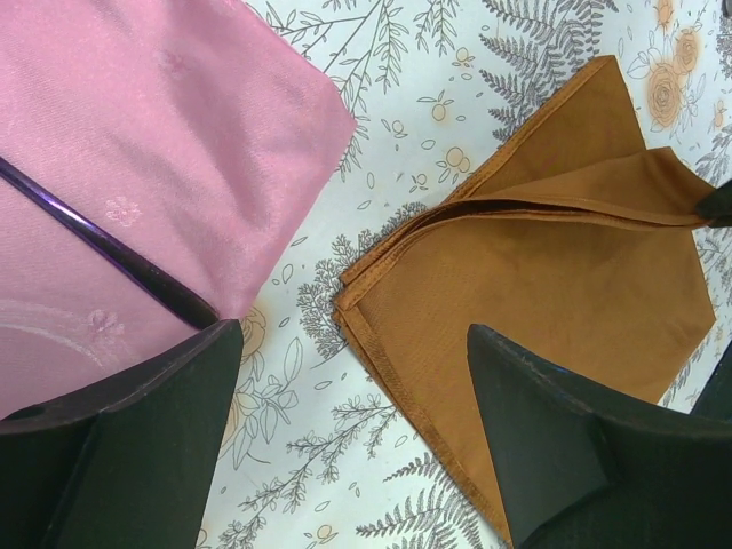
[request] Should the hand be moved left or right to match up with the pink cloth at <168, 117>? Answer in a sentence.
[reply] That's left.
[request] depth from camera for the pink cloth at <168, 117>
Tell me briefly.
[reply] 163 millimeters, roughly.
